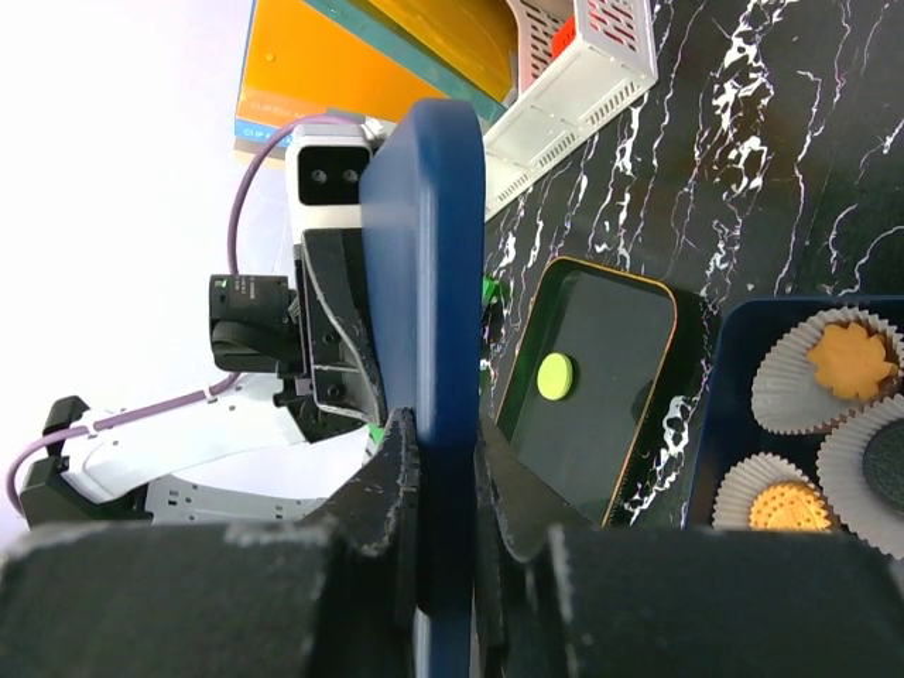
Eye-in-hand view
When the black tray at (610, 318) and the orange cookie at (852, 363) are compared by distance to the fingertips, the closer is the orange cookie.
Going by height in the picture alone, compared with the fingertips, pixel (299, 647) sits lower.
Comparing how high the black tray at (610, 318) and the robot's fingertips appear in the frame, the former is higher.
